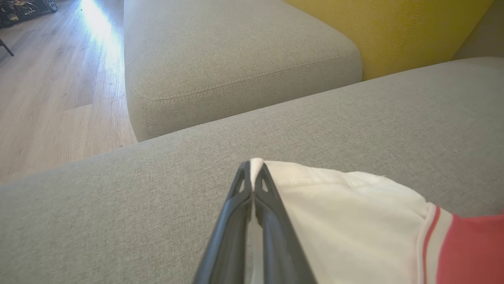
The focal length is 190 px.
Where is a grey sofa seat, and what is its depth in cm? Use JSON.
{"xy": [226, 57], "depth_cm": 38.2}
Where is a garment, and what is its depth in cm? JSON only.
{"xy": [378, 237], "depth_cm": 13.5}
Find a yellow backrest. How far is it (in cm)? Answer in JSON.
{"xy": [408, 34], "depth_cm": 42.2}
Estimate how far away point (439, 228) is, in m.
0.138
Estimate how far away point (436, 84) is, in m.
0.290
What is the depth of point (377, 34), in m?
0.463
